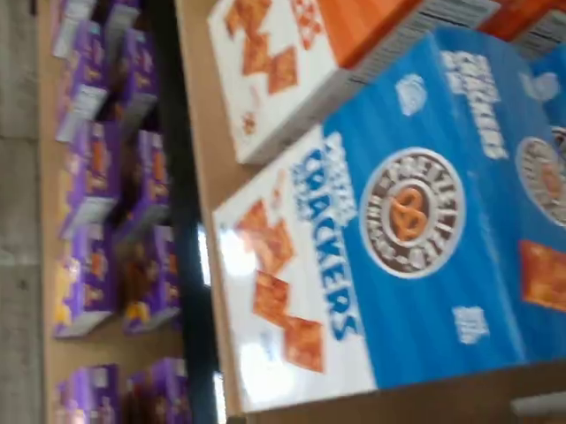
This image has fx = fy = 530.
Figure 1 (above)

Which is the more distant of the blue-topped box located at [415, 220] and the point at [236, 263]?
point at [236, 263]
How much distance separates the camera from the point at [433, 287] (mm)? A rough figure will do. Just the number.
220
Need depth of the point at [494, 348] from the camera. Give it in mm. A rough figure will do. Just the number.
195
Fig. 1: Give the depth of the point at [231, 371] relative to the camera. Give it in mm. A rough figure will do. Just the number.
355
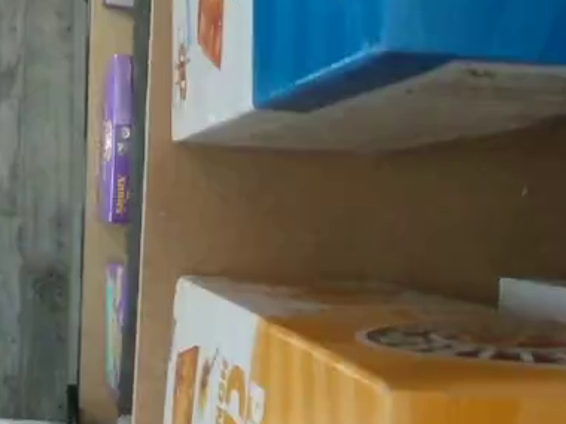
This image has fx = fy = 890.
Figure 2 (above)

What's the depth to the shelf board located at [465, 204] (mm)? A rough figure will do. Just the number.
346
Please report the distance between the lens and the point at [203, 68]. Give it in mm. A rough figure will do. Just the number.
250
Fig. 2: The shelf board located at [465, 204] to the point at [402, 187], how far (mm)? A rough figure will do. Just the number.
27
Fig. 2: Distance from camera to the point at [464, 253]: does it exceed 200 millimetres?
yes
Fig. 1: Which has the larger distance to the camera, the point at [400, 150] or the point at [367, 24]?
point at [367, 24]
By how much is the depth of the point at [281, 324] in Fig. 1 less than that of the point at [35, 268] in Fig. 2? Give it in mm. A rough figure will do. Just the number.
714
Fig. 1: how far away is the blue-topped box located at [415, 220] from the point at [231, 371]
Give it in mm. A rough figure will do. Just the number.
185
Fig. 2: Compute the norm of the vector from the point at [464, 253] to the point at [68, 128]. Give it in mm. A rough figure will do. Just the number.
761
